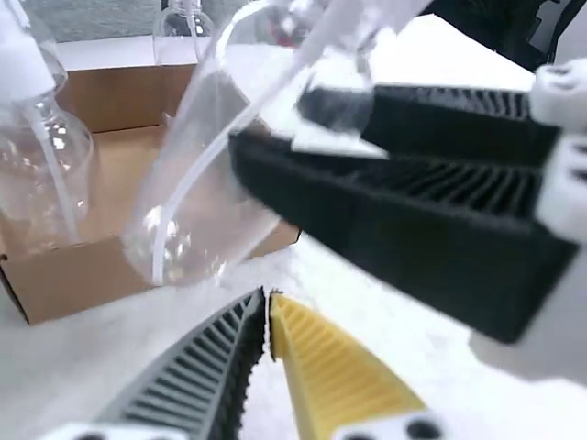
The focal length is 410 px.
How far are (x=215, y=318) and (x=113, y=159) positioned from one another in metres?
0.22

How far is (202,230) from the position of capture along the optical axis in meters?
0.12

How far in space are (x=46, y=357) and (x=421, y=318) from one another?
0.20m

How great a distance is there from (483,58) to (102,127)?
0.52 metres

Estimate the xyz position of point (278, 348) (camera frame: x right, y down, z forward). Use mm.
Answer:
(-4, 35, 113)

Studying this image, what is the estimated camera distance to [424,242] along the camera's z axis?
2.66 inches

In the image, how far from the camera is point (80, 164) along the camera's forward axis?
168 millimetres

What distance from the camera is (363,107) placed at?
10.8 centimetres

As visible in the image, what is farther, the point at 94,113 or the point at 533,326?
the point at 94,113

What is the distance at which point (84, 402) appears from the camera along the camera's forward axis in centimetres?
18.3

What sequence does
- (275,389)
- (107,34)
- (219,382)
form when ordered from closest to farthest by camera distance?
(219,382) < (275,389) < (107,34)

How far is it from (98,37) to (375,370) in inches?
16.47

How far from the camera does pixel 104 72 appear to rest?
11.02 inches

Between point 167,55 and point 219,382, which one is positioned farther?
point 167,55

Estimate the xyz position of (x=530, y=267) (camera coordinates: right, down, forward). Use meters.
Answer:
(0.034, 0.007, 0.060)

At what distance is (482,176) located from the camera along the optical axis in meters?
0.07

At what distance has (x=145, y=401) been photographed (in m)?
0.08

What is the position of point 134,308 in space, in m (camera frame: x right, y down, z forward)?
(-0.085, 0.046, 0.220)

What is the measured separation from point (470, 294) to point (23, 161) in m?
0.16

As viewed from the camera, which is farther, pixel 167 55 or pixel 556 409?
pixel 167 55

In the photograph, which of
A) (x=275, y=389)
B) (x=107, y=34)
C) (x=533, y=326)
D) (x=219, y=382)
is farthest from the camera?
(x=107, y=34)

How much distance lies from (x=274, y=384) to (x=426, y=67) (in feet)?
1.49

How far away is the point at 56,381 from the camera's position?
0.19 metres
